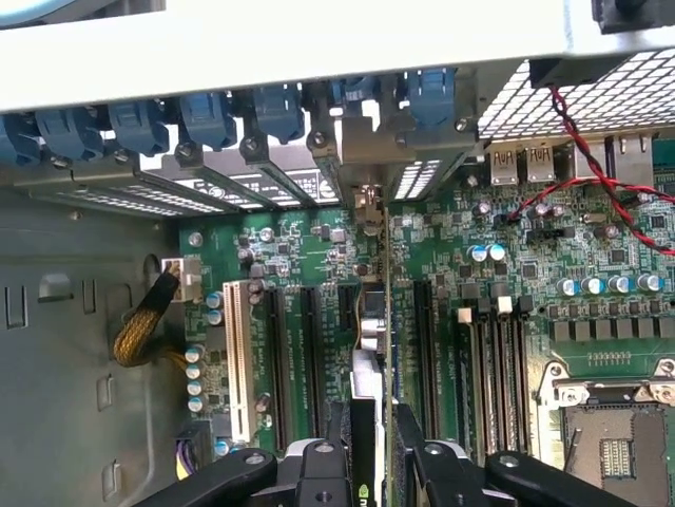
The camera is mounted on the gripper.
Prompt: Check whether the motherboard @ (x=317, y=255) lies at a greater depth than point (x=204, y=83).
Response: Yes.

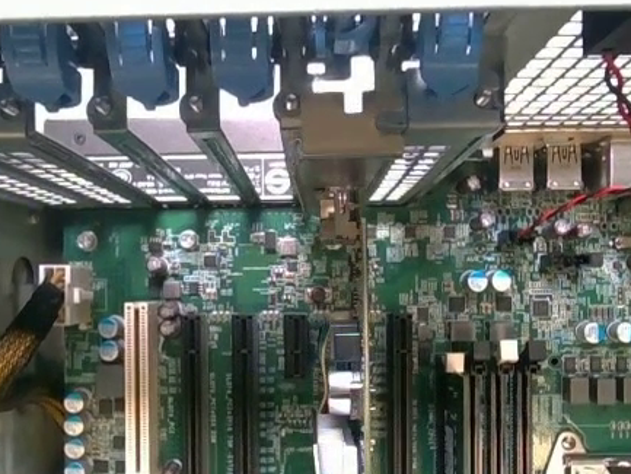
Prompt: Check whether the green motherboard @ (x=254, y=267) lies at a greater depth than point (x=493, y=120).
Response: Yes.

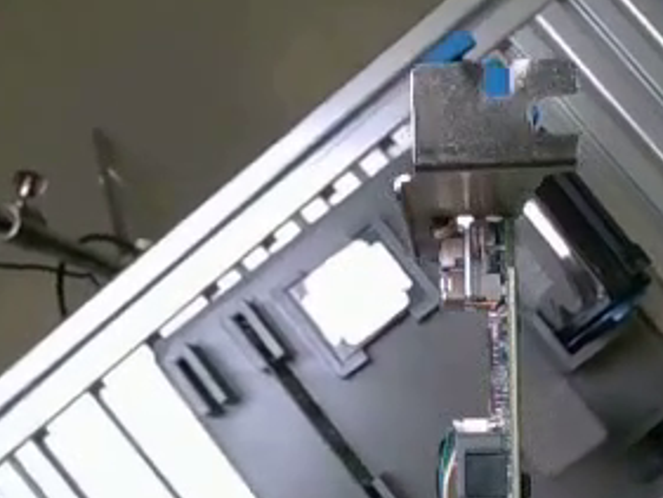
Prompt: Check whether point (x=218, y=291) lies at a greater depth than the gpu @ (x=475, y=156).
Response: Yes.

